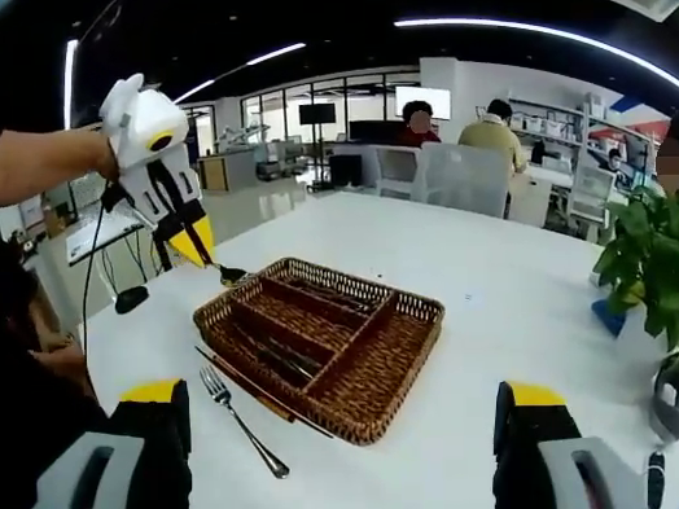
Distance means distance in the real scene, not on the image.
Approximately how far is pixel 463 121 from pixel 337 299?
16.494 ft

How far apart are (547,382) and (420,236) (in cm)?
61.2

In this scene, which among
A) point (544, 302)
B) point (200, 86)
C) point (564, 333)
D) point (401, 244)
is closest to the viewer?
point (564, 333)

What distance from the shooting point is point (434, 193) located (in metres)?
1.21

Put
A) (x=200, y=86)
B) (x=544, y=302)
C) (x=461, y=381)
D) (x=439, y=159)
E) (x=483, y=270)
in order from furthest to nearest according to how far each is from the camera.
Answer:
(x=200, y=86)
(x=439, y=159)
(x=483, y=270)
(x=544, y=302)
(x=461, y=381)

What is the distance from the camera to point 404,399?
328 millimetres

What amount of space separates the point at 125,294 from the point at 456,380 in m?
0.72

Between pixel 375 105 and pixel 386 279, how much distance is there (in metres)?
5.73

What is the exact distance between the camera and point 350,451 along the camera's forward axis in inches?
10.27

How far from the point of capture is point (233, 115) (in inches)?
230.69

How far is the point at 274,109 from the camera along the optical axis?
5.76 metres

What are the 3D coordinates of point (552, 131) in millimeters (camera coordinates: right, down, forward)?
(3719, -2198, 3344)

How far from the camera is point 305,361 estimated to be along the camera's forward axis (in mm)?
383

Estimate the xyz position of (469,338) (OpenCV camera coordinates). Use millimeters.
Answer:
(229, 146, 426)

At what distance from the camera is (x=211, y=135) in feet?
18.94

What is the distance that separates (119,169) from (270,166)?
5798 millimetres

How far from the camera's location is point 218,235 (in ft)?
10.32

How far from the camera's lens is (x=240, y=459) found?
24.2 centimetres

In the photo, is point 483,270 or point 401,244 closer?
point 483,270

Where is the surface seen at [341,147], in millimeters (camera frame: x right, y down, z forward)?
(36, -1914, 4611)

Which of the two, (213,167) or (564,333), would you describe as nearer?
(564,333)

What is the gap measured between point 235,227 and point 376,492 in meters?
3.46

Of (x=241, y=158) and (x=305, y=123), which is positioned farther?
(x=241, y=158)
